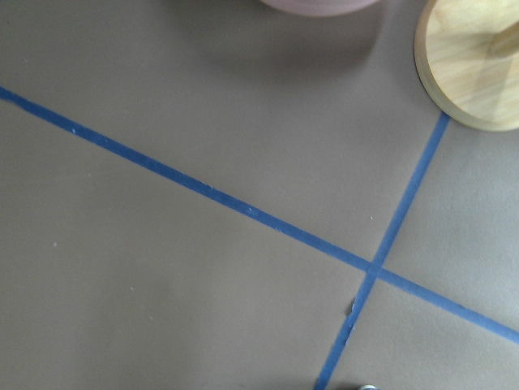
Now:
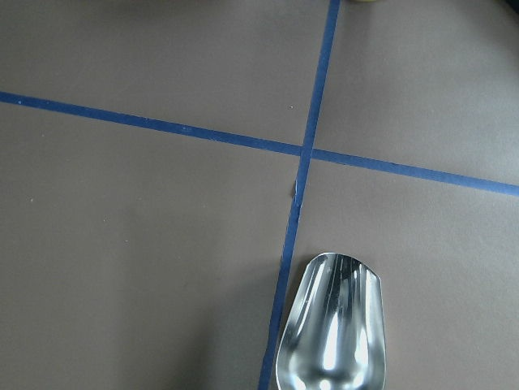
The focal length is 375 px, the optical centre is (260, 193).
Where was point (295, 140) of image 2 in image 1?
[365, 254]
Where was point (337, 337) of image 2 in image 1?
out of view
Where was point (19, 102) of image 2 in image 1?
[73, 131]
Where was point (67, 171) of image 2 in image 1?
[107, 222]
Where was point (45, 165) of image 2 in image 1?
[83, 209]
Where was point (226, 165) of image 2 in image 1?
[285, 261]
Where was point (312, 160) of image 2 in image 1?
[378, 280]
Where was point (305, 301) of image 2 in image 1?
out of view
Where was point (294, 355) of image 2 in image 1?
out of view
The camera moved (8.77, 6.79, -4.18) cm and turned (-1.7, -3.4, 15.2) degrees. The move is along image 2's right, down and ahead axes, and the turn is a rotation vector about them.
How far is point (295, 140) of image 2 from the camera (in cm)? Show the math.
Match in image 1: (365, 254)
Lens distortion: small
With the camera's turn undone = (365, 254) rotated by (1.7, 3.4, -15.2) degrees = (400, 211)
Parallax in x = 400 - 295 = 105 px
Pixels from centre = 400 - 260 = 140 px
Depth = (focal length * move right - pixels from centre * move ahead) / parallax = (375 * 8.77 - 140 * (-4.18)) / 105 = (3288.75 - (-585.2)) / 105 = 3873.95 / 105 = 36.9 cm
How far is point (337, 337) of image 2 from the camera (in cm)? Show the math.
Match in image 1: out of view, so can't triangulate
Depth by eye ~ 34.7 cm
